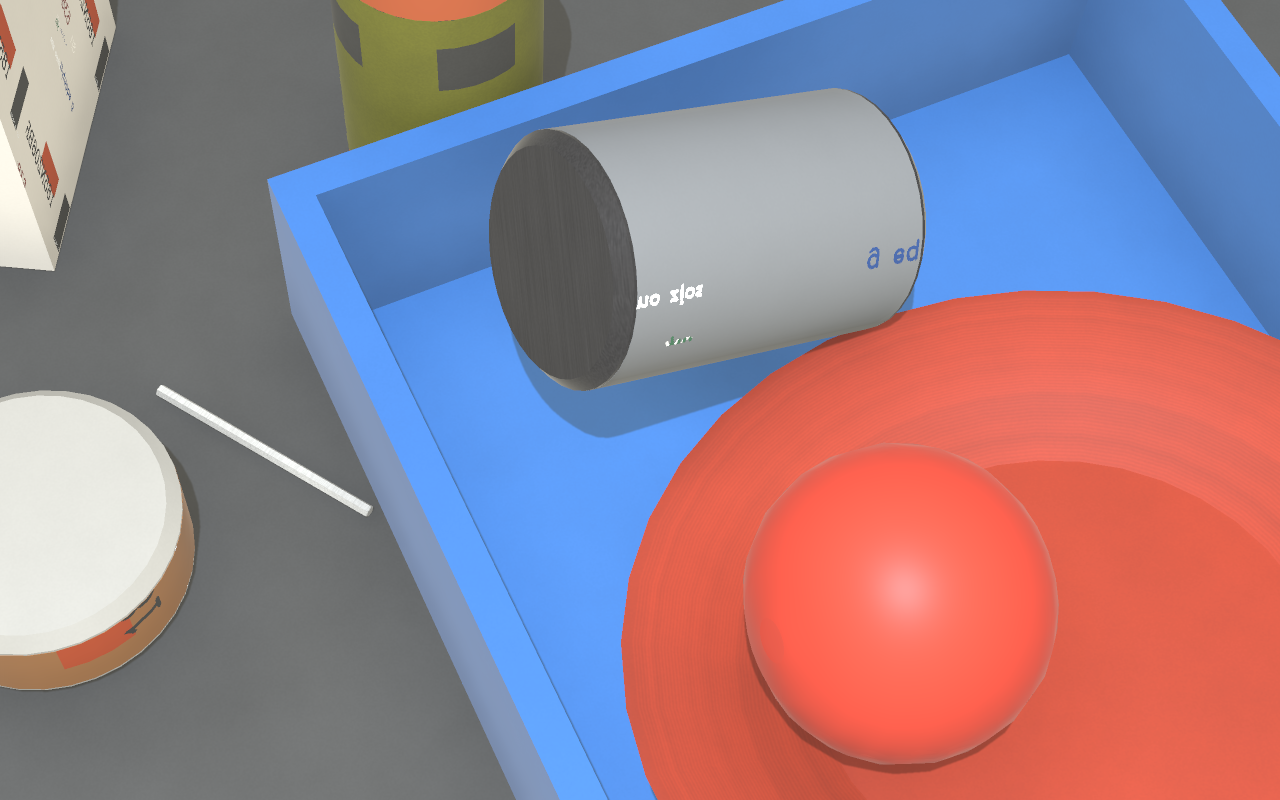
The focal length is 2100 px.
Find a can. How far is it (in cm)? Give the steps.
Position in the image: (704, 234)
Edge pixels: (492, 270), (924, 209)
Apparent size = √((924 − 492)² + (270 − 209)²) = 436 px
True size ≈ 12.7 cm
Depth = focal length × true size / apparent size = 2100 × 12.7 / 436 = 61.2 cm
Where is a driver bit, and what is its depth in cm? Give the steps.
Position in the image: (264, 450)
Edge pixels: (158, 389), (371, 512)
Apparent size = √((371 − 158)² + (512 − 389)²) = 246 px
True size ≈ 8.0 cm
Depth = focal length × true size / apparent size = 2100 × 8.0 / 246 = 68.3 cm
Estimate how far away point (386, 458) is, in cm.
59.6
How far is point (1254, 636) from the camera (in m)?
0.583
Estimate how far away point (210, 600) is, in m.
0.630
